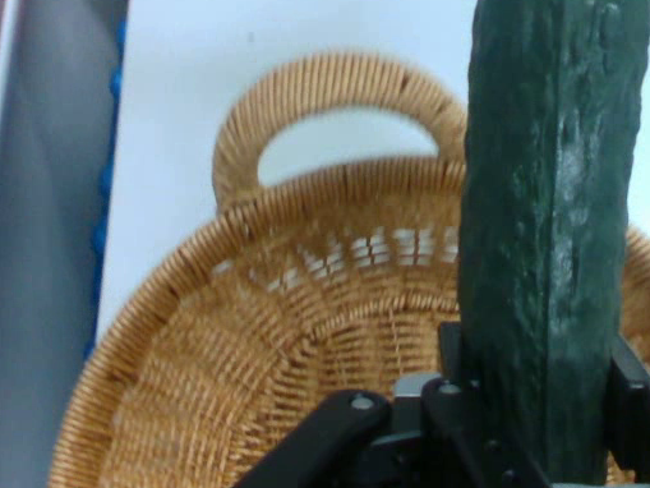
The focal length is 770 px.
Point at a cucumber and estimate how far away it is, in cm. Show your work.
Position in the image: (562, 21)
Edges: (465, 186), (626, 202)
Apparent size = √((626 − 465)² + (202 − 186)²) = 162 px
Real size ≈ 3.0 cm
Distance from the camera = focal length × real size / apparent size = 770 × 3.0 / 162 = 14.3 cm
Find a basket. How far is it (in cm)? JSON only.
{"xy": [316, 290], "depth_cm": 36.2}
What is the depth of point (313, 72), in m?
0.294
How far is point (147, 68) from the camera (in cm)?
45.7
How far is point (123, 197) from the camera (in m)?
0.428
